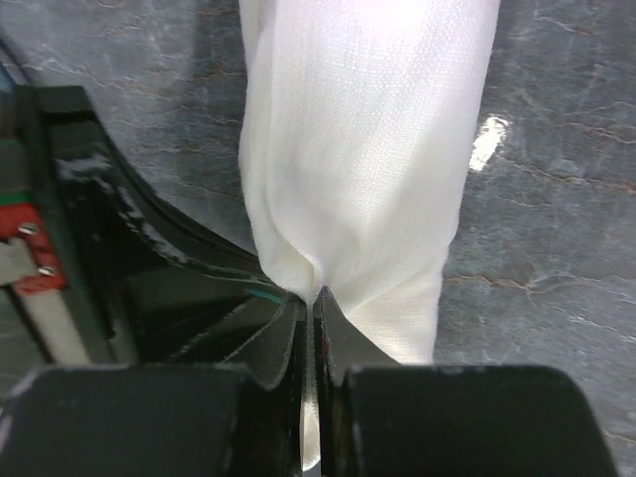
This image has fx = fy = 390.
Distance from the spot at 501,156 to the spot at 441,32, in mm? 55 mm
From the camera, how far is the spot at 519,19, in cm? 12.5 cm
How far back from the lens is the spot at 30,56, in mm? 176 mm
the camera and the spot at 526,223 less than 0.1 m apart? no
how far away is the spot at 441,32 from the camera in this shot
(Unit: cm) 10.9 cm
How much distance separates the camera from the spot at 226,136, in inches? 6.6 in
